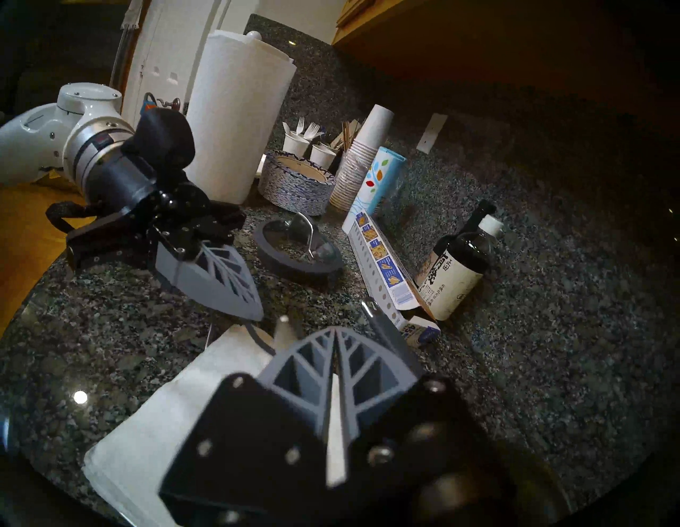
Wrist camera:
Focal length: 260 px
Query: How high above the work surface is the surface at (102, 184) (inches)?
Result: 5.1 in
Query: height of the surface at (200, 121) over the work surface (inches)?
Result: 5.5 in
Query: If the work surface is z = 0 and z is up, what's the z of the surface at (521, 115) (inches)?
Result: 15.3 in
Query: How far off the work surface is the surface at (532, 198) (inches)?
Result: 10.3 in
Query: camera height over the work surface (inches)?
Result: 9.3 in
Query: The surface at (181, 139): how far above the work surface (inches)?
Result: 7.2 in
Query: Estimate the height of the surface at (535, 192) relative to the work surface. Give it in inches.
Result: 10.7 in
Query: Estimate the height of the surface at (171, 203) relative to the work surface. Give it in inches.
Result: 5.6 in
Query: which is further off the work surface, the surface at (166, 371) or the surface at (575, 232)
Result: the surface at (575, 232)
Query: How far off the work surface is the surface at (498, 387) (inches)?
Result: 0.0 in
